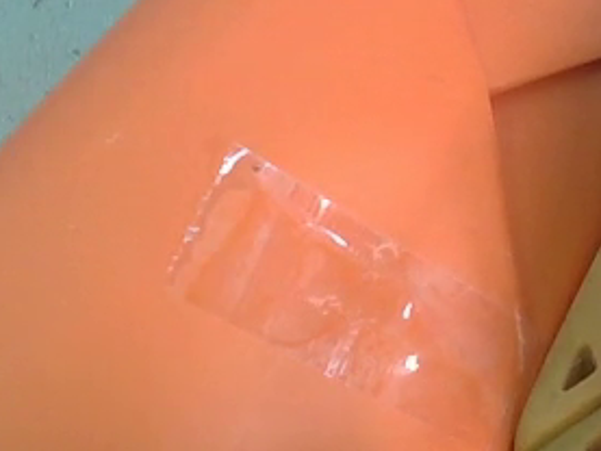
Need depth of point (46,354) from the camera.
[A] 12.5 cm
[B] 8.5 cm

B

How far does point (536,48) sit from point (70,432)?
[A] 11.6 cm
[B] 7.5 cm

B

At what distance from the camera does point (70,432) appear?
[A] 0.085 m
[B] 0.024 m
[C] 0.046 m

A

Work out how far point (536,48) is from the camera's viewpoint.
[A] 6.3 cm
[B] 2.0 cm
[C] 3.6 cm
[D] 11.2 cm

D

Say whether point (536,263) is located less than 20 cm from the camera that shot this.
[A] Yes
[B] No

A

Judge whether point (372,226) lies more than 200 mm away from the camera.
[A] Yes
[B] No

B

